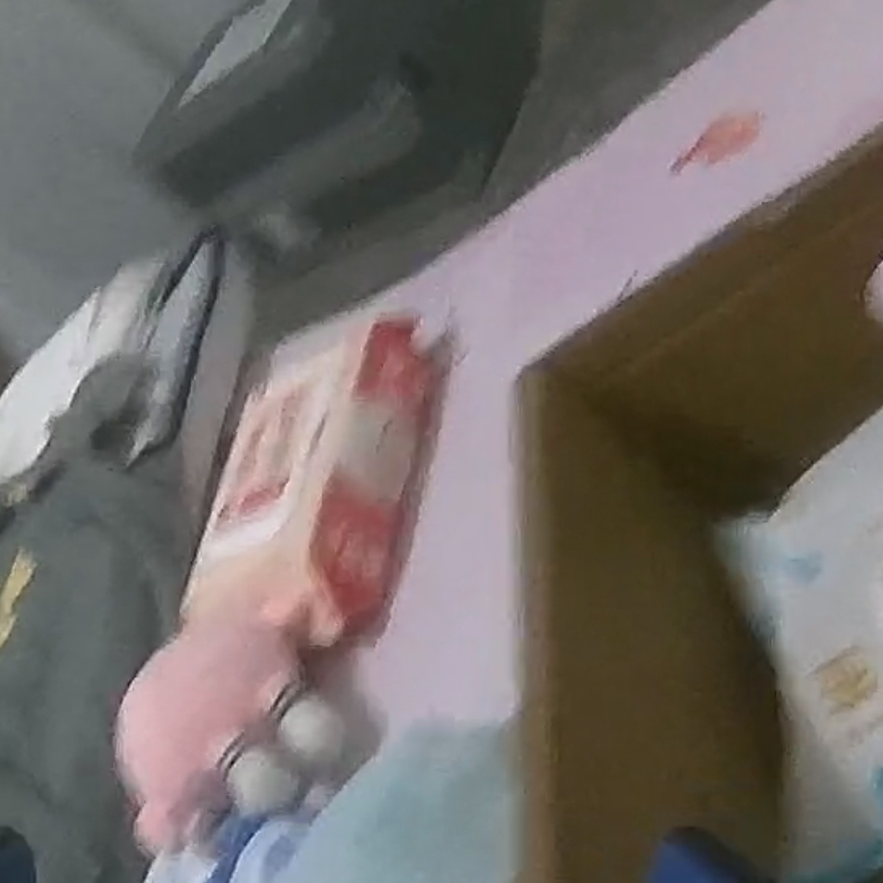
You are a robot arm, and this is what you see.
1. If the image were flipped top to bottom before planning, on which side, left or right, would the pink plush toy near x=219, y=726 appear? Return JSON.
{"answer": "left"}
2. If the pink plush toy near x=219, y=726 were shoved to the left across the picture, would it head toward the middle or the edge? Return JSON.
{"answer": "the edge"}
